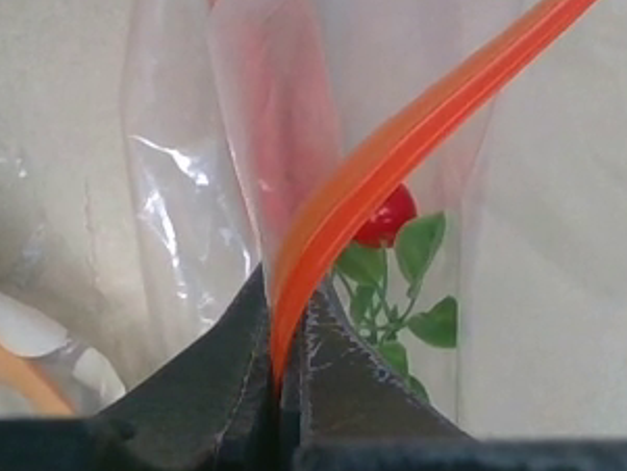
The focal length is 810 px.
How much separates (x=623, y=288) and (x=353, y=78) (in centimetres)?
14.7

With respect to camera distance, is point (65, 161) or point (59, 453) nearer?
point (59, 453)

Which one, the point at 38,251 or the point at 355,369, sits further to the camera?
the point at 38,251

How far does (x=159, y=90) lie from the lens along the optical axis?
34.4cm

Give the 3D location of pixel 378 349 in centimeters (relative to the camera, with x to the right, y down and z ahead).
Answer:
(2.7, 4.6, 34.2)

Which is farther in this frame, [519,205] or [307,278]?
[519,205]

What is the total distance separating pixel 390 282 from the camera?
33.8 cm

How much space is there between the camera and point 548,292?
34.9 centimetres

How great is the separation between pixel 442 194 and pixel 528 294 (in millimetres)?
56

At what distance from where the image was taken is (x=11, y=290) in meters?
0.35

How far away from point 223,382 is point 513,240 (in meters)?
0.27

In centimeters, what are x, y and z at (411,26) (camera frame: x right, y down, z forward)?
(4.1, -8.9, 33.6)

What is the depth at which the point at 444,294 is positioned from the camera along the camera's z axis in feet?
1.14

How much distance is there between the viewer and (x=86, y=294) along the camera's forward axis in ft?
1.15

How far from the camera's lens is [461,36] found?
33.3 cm

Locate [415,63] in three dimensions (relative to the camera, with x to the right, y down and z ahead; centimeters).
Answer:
(4.3, -7.2, 33.5)

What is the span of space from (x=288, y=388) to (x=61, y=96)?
28.7 centimetres

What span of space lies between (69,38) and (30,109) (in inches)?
1.37

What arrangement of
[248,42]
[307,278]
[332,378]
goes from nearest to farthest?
1. [332,378]
2. [307,278]
3. [248,42]

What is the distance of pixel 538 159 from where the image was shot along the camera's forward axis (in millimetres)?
345

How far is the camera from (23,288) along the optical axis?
35.2 cm

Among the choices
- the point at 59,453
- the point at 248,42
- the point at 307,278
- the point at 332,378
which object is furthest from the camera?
the point at 248,42

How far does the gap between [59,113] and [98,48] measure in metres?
0.03
